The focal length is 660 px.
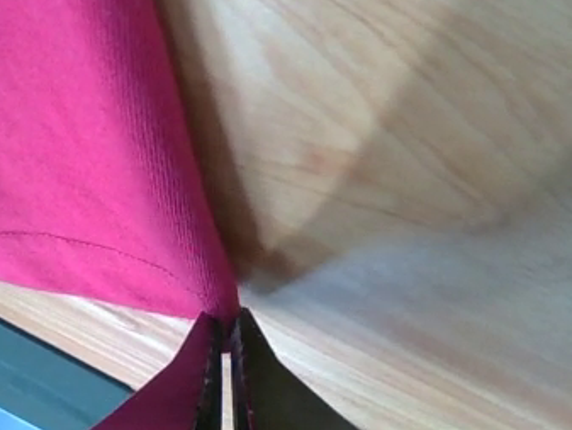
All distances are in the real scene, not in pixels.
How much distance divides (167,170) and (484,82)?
54 millimetres

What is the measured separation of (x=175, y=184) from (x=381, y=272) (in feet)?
0.136

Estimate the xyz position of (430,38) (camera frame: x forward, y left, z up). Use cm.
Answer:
(8.3, -1.8, 2.2)

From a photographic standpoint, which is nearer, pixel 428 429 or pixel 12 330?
pixel 428 429

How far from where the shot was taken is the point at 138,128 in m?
0.106

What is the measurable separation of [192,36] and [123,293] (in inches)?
3.18

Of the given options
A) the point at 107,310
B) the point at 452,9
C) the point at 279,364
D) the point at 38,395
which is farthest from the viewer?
the point at 38,395

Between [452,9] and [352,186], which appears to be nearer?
[452,9]

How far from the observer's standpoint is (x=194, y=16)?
0.093 m

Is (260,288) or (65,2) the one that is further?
(260,288)

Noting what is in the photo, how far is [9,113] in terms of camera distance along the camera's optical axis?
0.121 metres

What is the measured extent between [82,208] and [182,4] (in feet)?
0.199

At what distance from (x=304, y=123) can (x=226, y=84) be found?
13 mm

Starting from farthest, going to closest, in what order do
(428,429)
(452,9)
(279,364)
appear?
(428,429) > (279,364) > (452,9)

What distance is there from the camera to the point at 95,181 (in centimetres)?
12.7

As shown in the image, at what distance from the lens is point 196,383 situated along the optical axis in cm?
9.7

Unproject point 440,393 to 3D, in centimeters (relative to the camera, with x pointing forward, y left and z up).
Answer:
(15.2, -3.5, -4.1)

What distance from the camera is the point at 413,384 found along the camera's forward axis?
154mm

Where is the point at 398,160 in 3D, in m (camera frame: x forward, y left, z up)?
(0.101, -0.017, 0.008)

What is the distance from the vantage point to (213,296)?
0.136 m

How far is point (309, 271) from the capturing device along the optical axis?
13.3cm

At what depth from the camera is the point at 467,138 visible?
9.3cm

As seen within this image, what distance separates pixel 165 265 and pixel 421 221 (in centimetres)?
5.7
